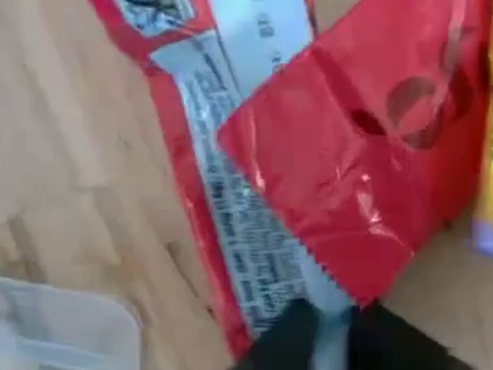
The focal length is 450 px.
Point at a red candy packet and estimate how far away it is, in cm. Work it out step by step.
Location: (353, 136)
Edge pixels: (285, 223), (488, 41)
Apparent size = sqrt((488 - 285)^2 + (223 - 41)^2) = 273 px
Physical size: about 4.7 cm
Distance from the camera = focal length * physical size / apparent size = 450 * 4.7 / 273 = 7.7 cm
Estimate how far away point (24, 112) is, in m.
0.10
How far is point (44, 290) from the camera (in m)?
0.10
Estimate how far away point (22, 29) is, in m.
0.09
